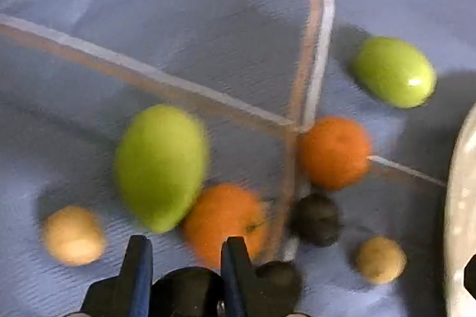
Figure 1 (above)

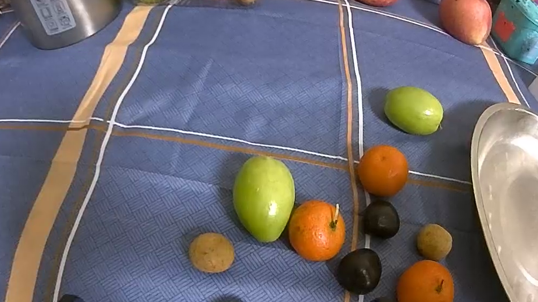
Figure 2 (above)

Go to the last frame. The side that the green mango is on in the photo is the right.
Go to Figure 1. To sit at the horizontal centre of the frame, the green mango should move right.
